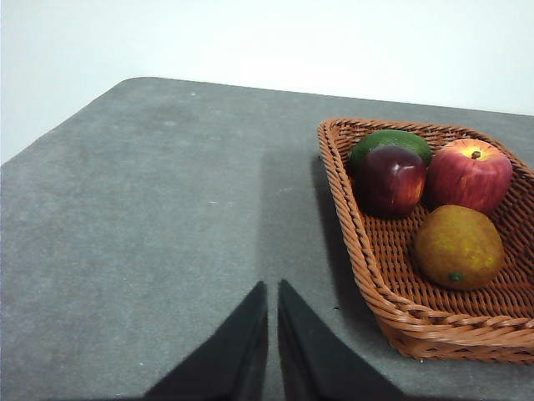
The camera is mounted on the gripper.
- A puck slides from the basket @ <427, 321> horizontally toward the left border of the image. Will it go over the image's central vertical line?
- Yes
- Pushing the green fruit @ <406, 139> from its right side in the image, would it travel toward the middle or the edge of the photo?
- The middle
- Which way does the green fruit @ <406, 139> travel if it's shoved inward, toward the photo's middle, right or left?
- Left
